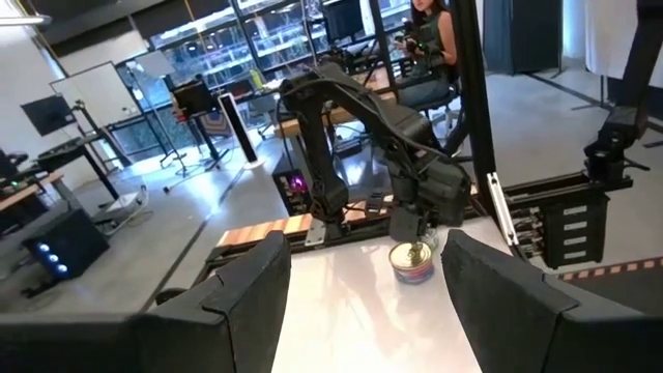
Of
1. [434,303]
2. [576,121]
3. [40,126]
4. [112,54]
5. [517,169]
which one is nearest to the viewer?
[434,303]

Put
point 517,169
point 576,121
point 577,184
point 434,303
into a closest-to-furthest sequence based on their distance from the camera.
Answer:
point 434,303, point 577,184, point 517,169, point 576,121

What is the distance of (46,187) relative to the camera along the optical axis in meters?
3.09

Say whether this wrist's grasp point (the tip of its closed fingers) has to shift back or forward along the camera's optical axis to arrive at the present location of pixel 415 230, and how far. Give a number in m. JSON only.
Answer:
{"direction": "forward", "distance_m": 0.468}

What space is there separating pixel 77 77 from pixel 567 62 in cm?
595.7

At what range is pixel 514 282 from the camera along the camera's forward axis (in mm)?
69

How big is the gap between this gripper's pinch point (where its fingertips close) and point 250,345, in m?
0.05

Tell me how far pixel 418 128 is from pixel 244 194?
3074 millimetres

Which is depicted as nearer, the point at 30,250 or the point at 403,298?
the point at 403,298

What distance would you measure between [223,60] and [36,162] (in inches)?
90.73

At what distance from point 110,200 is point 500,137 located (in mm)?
4307

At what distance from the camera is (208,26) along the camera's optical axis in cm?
419.4

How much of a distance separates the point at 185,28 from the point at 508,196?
4.62 metres

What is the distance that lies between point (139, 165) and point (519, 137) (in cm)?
489.4

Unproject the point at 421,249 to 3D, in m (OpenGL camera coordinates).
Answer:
(0.172, -0.119, -0.671)

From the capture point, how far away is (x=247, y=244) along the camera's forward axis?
0.95 m

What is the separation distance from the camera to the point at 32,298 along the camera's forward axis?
2.83 metres

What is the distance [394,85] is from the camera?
2047 mm

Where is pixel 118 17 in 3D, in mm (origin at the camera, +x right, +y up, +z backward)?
(-2707, 2161, -4146)

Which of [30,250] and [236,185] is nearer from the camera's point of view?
[30,250]

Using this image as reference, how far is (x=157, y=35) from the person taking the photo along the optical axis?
14.035ft

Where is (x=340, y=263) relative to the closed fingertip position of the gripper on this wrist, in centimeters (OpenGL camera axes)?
(0.2, -15.2, -66.7)

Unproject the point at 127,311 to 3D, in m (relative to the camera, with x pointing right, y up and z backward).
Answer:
(-1.411, -0.829, -2.262)

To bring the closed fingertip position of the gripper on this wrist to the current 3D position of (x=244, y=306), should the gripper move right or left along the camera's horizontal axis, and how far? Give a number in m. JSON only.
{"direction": "left", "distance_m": 0.028}

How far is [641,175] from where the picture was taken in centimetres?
203.1

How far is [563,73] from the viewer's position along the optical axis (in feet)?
12.29

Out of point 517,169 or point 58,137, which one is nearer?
point 517,169
